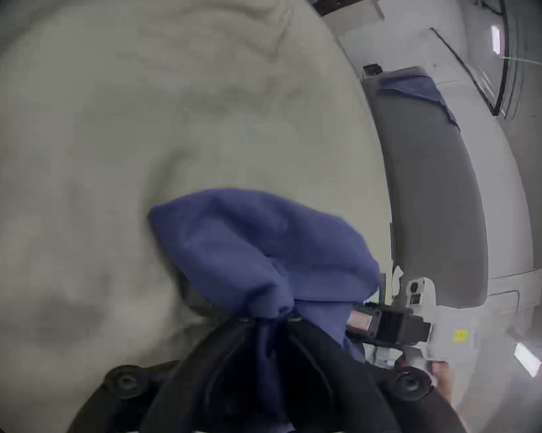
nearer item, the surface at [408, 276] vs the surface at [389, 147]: The surface at [408, 276]
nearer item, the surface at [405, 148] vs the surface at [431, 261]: The surface at [431, 261]
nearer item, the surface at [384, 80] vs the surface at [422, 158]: The surface at [422, 158]
